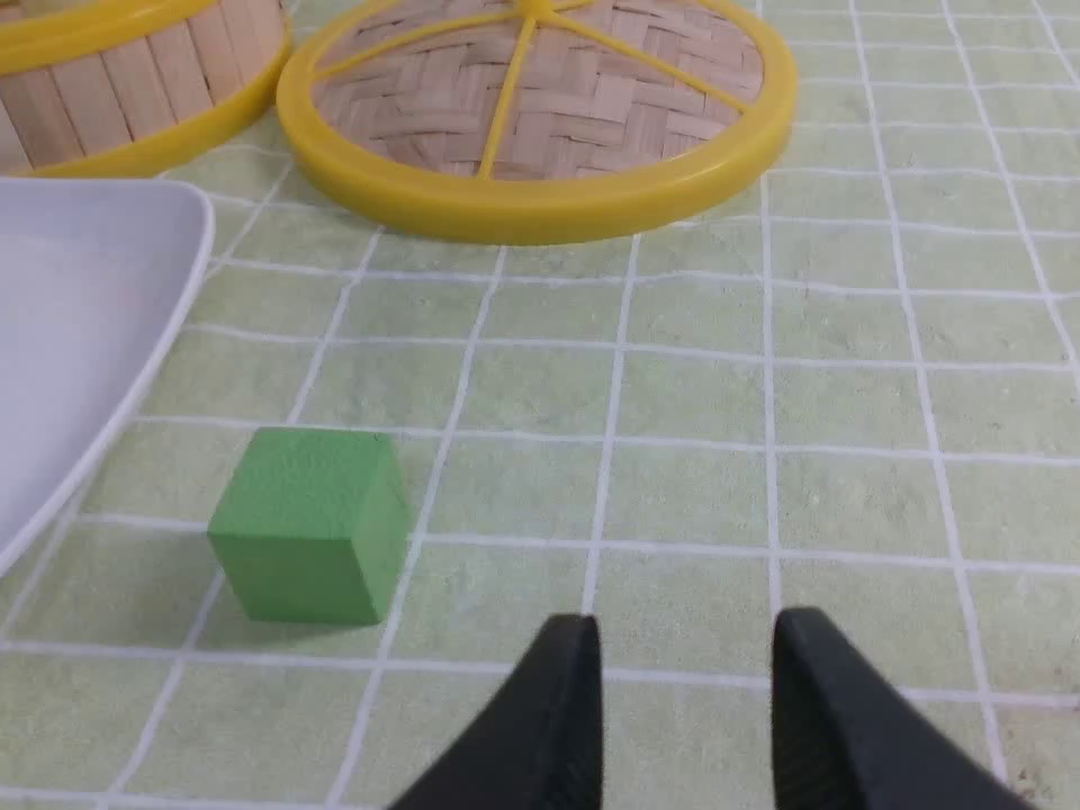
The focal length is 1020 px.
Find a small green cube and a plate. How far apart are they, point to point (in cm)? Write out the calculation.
Small green cube: at (308, 530), depth ≈ 23.6 cm
Plate: at (53, 266), depth ≈ 35.8 cm
Difference in the image plane ≈ 15.2 cm
Depth difference = 35.8 - 23.6 = 12.2 cm
Total distance = sqrt(difference in the image plane^2 + depth difference^2) = sqrt(15.2^2 + 12.2^2) = 19.5 cm
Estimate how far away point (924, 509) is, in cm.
28.6
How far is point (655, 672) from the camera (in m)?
0.249
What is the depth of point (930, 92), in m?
0.466
